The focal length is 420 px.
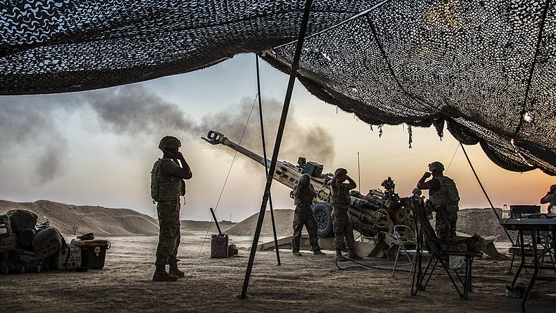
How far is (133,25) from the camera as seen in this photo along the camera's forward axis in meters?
3.19

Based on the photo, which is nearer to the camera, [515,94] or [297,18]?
[297,18]

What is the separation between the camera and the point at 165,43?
3658 millimetres

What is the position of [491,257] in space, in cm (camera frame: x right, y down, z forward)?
(417, 196, 826)

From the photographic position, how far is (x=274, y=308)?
332 cm

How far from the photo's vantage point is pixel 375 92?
604 centimetres

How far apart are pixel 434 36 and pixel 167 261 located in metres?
3.89

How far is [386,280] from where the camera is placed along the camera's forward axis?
518 cm

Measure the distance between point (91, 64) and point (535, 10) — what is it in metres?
3.76

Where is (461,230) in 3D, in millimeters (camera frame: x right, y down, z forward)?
(8510, 3440, 19656)

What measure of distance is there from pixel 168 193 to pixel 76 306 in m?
1.99

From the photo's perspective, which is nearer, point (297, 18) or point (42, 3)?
point (42, 3)

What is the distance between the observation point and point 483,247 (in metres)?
7.96

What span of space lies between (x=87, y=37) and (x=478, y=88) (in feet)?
13.9

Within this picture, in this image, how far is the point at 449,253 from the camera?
3.90 m

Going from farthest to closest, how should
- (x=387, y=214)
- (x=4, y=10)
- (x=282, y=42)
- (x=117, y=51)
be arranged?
(x=387, y=214), (x=282, y=42), (x=117, y=51), (x=4, y=10)

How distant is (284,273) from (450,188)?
3.11 metres

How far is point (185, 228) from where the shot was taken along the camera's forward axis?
2533cm

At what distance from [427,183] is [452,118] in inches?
42.1

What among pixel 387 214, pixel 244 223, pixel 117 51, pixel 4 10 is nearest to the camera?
pixel 4 10

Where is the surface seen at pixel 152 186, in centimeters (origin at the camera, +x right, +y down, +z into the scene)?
(-157, 37, 530)

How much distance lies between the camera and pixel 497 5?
3.60m

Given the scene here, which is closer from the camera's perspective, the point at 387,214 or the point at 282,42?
the point at 282,42
